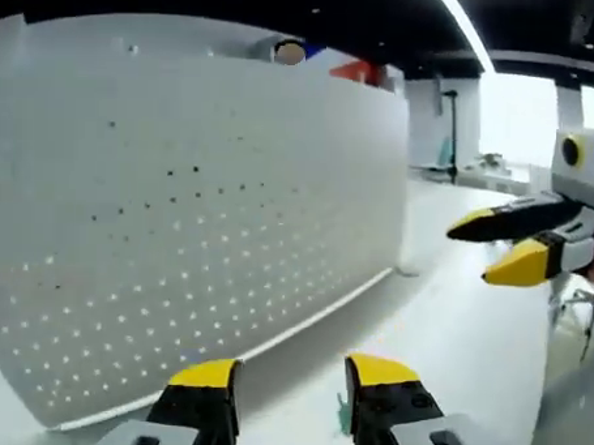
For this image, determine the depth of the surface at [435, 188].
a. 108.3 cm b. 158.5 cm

b.

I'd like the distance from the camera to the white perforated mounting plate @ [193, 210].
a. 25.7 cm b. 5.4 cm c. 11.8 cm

a.

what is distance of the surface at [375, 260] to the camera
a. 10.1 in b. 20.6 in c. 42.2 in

b.

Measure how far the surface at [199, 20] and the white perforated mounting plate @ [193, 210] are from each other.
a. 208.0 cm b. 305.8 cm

b.

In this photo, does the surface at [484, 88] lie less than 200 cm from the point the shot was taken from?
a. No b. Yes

a.

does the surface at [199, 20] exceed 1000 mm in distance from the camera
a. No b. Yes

b.

